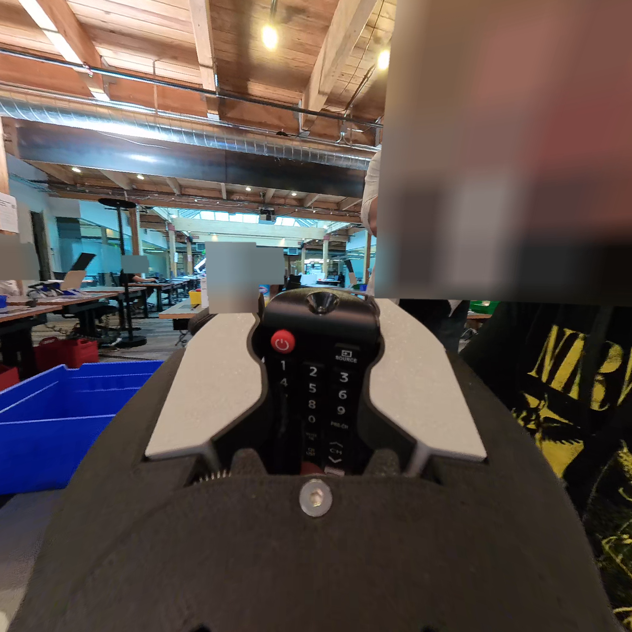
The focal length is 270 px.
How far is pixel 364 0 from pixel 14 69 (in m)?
3.850

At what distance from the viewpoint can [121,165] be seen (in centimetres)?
358.5

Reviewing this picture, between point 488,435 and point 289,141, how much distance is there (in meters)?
4.188

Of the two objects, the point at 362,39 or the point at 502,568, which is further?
the point at 362,39

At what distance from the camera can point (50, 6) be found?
2194 mm

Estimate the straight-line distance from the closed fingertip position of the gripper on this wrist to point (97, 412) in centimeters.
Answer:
58.5

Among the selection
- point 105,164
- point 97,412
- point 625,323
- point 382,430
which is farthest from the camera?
point 105,164

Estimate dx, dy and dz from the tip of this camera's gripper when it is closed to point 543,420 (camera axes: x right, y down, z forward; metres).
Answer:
(0.267, 0.133, 0.169)

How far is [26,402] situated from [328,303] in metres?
0.569

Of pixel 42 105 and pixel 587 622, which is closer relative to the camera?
pixel 587 622

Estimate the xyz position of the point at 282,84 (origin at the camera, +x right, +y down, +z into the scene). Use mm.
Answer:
(-431, -2955, 3388)

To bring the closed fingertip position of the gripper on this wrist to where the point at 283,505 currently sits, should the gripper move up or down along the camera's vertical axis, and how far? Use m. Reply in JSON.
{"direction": "down", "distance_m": 0.045}

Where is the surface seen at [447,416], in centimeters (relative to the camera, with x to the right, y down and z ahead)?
(3.4, 2.6, 6.8)

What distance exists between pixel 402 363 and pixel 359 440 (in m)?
0.043

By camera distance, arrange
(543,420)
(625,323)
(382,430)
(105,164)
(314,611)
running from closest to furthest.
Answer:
(314,611) < (382,430) < (625,323) < (543,420) < (105,164)

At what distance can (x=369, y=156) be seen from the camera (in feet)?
12.627

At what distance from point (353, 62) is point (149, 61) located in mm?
2347

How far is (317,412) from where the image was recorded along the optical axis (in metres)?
0.106

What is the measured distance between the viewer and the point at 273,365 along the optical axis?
105 mm

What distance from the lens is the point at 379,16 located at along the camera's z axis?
96.84 inches

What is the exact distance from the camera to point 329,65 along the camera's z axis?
103.09 inches

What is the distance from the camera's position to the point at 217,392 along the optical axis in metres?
0.074

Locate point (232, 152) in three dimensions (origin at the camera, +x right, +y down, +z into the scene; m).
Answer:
(-1.219, -2.402, 3.889)

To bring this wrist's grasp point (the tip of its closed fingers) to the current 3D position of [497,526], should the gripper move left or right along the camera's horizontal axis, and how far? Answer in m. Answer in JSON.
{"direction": "right", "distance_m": 0.031}

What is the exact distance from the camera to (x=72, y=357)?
2.676 meters

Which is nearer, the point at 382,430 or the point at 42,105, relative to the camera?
the point at 382,430

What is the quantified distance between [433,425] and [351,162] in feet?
14.607
